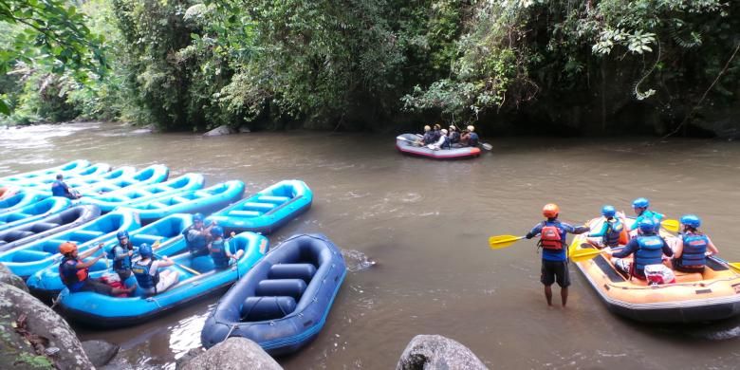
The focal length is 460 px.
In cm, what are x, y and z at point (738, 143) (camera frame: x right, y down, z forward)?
(913, -102, 1128)

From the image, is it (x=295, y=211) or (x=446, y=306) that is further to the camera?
(x=295, y=211)

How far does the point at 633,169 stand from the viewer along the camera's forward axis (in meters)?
10.0

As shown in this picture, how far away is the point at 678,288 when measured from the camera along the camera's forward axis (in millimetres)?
4449

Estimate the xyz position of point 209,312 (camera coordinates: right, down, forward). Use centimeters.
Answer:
(-197, 156, 558)

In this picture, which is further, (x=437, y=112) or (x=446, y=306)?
(x=437, y=112)

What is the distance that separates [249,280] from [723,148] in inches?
458

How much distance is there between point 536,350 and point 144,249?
461 centimetres

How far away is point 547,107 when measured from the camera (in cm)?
1378

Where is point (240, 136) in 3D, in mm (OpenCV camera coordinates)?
(-5573, -2103, 19594)

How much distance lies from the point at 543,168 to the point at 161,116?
1799 centimetres

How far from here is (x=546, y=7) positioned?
1141cm

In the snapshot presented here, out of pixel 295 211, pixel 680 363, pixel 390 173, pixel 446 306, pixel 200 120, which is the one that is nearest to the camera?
pixel 680 363

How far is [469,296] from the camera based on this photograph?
5555 millimetres

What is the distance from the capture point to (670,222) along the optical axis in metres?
5.66

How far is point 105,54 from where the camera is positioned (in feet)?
14.0

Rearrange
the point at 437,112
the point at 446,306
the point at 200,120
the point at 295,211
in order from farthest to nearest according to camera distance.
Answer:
the point at 200,120 > the point at 437,112 > the point at 295,211 > the point at 446,306

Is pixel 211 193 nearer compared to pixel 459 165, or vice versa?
pixel 211 193

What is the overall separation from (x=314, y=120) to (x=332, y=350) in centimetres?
1541

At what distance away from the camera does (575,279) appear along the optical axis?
5.75 metres

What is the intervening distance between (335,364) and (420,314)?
1.23 metres

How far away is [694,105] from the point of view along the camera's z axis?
12.1m

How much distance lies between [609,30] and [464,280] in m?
7.11
